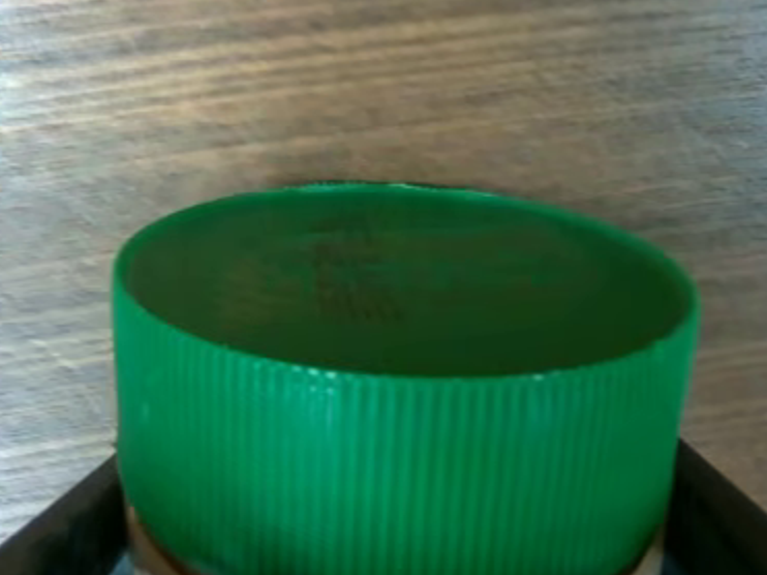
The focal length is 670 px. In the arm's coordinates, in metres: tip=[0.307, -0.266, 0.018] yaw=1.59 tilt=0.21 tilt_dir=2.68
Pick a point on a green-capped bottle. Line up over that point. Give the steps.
Green-capped bottle: pixel (404, 379)
Going straight down, the gripper lands at: (379, 376)
Offset right in the image ≈ -0.002 m
Offset up in the image ≈ 0.030 m
Image right, in the arm's axes = (cos(yaw), sin(yaw)) = (cos(1.59), sin(1.59)) = (-0.019, 1.000)
Image up, in the arm's axes = (-sin(yaw), cos(yaw)) = (-1.000, -0.019)
Move = offset right · image right + offset up · image up = -0.002 · (-0.019, 1.000) + 0.030 · (-1.000, -0.019) = (-0.030, -0.003) m
Target = tip + move = (0.307, -0.266) + (-0.030, -0.003) = (0.277, -0.269) m
Length of the move = √((-0.030)² + (-0.003)²) = 0.030 m
Lined up already (within 0.02 m)? 0.030 ≥ 0.02, so no
